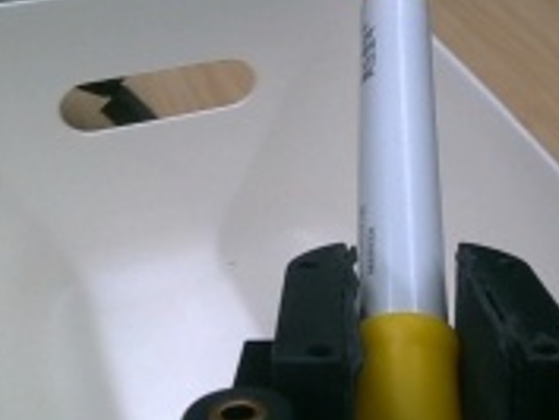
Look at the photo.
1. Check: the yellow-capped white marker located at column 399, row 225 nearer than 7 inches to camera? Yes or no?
Yes
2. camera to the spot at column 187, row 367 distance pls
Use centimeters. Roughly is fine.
The spot at column 187, row 367 sits about 31 centimeters away.
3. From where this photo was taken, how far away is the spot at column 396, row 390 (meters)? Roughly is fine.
Its depth is about 0.09 meters.
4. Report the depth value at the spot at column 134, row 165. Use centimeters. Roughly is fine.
Close to 31 centimeters.
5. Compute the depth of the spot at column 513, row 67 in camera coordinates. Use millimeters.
Roughly 503 millimeters.
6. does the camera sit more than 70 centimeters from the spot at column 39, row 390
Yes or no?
No
